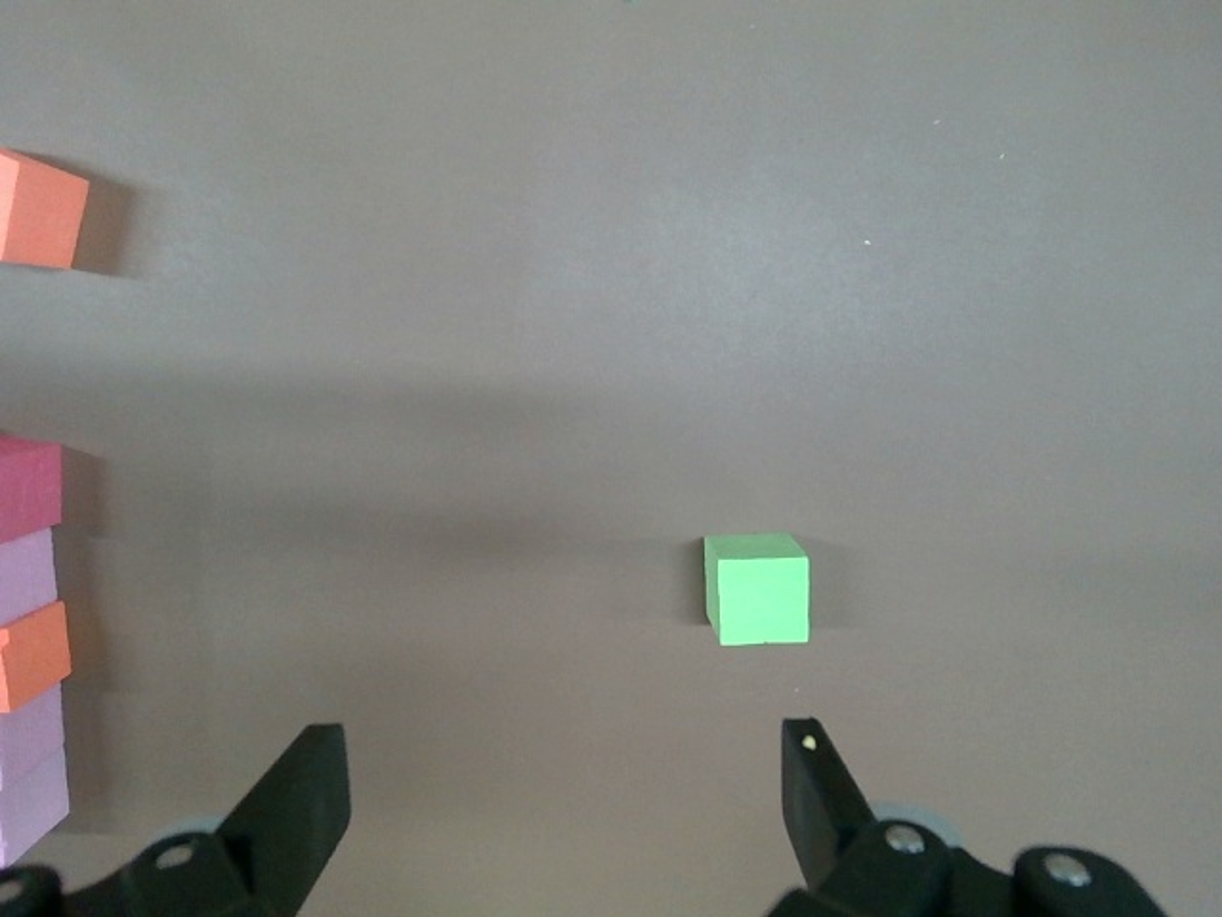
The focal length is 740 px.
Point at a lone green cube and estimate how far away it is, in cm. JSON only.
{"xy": [758, 589], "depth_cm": 48.3}
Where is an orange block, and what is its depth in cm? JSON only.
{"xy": [39, 205], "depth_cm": 46.0}
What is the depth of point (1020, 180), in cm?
49.2
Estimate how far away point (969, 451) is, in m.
0.525
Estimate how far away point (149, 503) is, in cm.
53.5
